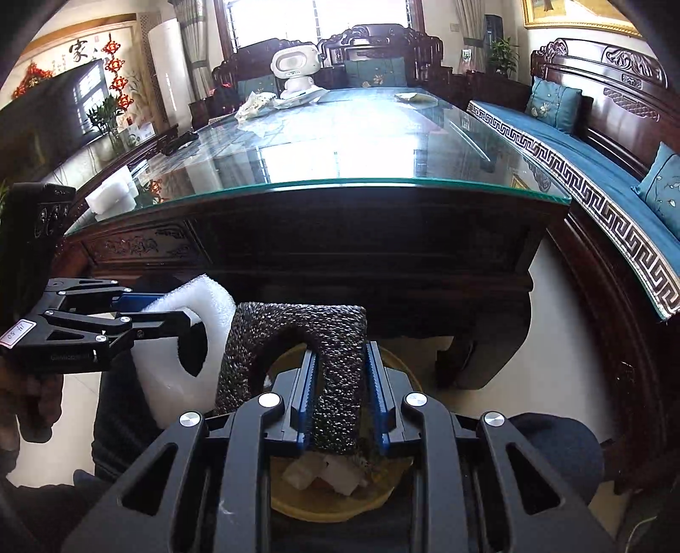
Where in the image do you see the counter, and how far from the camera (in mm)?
(340, 199), 255 mm

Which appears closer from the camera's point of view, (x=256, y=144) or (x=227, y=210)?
(x=227, y=210)

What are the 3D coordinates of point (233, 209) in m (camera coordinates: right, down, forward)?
(-0.122, -0.089, 0.280)

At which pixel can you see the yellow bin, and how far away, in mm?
(328,507), 296 mm

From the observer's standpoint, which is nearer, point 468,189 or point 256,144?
point 468,189

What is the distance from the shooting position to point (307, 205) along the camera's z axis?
0.267 m

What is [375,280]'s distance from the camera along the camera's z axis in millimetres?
341

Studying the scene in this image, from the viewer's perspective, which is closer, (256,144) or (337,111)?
(256,144)

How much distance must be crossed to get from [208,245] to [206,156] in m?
0.210

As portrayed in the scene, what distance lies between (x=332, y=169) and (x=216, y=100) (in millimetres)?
2342

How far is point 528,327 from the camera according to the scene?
33.1 cm

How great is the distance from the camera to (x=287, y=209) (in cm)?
27.8

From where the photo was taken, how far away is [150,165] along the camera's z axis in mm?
536

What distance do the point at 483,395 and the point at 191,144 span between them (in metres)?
1.020

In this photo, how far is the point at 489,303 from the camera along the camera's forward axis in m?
0.327

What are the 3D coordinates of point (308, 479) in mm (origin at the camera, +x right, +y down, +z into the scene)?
(-53, 340, 365)

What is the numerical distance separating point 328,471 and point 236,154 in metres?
0.615

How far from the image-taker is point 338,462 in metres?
0.447

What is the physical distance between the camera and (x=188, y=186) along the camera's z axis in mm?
311
